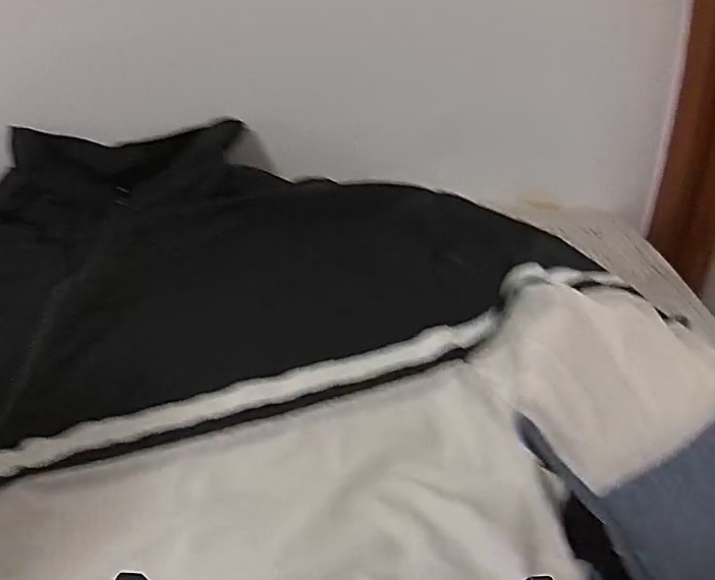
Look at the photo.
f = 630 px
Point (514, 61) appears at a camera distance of 20.1in.
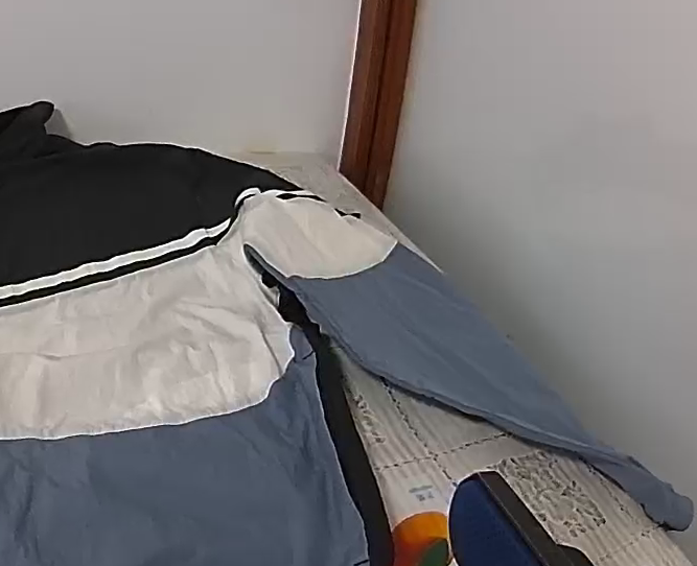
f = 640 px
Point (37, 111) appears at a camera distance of 25.9in.
